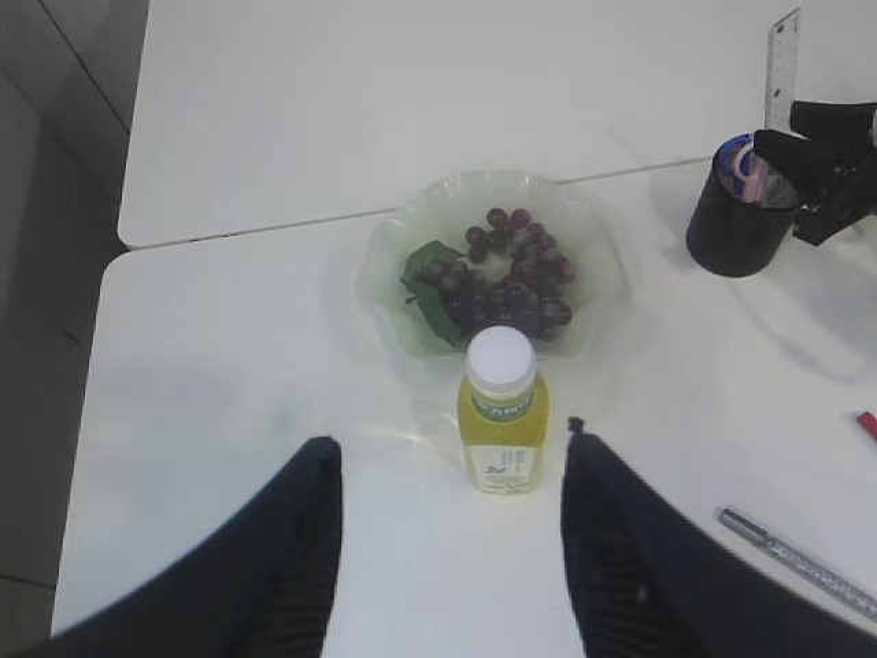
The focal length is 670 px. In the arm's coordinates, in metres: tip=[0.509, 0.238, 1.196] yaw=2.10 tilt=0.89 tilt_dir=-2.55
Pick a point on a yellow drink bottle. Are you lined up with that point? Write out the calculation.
Yellow drink bottle: pixel (502, 413)
Going straight down, the gripper lands at: (488, 649)
Offset right in the picture ≈ 0.015 m
Offset up in the picture ≈ 0.119 m
Picture right, in the arm's axes = (cos(yaw), sin(yaw)) = (cos(2.10), sin(2.10)) = (-0.505, 0.863)
Picture up, in the arm's axes = (-sin(yaw), cos(yaw)) = (-0.863, -0.505)
Move = offset right * picture right + offset up * picture up = 0.015 * (-0.505, 0.863) + 0.119 * (-0.863, -0.505) = (-0.110, -0.047) m
Goal = tip + move = (0.509, 0.238) + (-0.110, -0.047) = (0.399, 0.191) m
Distance to move = sqrt((-0.110)^2 + (-0.047)^2) = 0.120 m
Lined up (within 0.02 m)? 0.120 >= 0.02, so no
